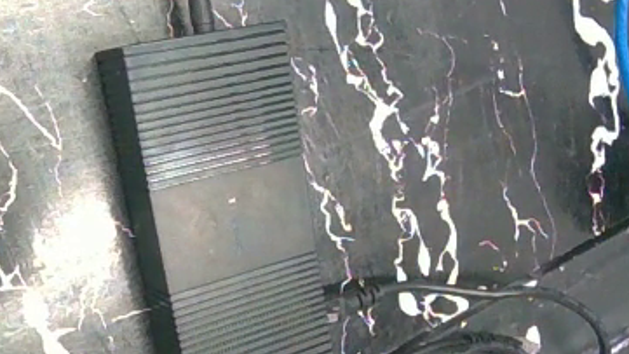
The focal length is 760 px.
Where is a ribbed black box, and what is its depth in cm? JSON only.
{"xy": [199, 91], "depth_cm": 26.9}
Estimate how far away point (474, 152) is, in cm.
36.1
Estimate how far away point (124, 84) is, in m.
0.257
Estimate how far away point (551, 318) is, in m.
0.407
